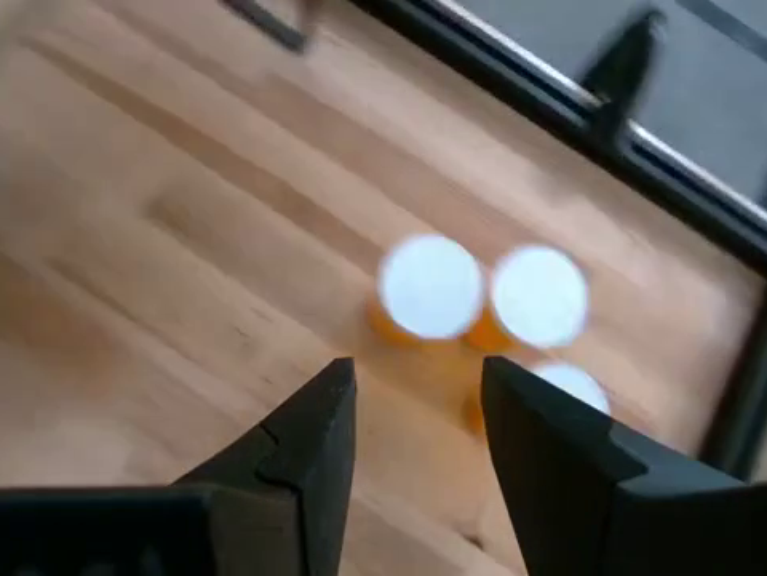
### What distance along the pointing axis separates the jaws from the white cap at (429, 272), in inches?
4.6

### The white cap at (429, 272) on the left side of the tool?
No

